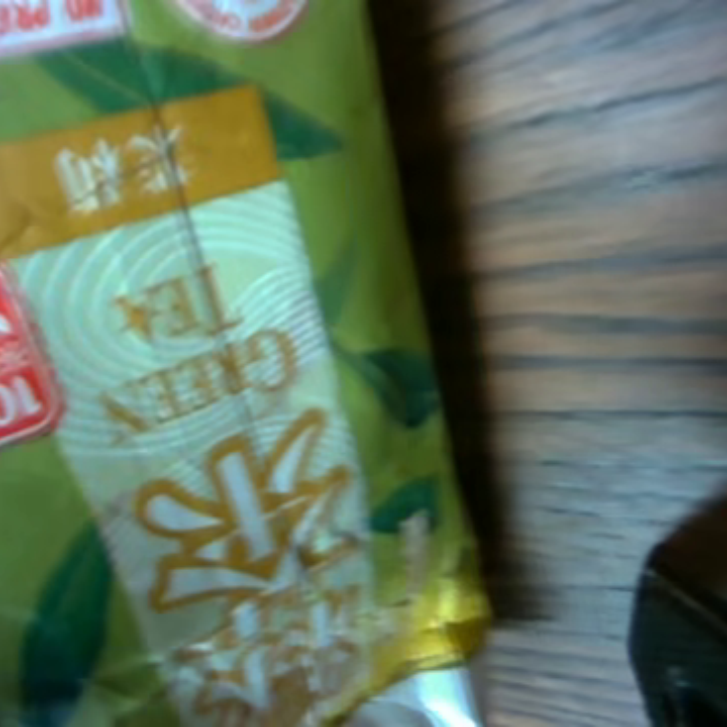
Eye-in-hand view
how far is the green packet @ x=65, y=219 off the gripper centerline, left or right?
Left 0.025m.

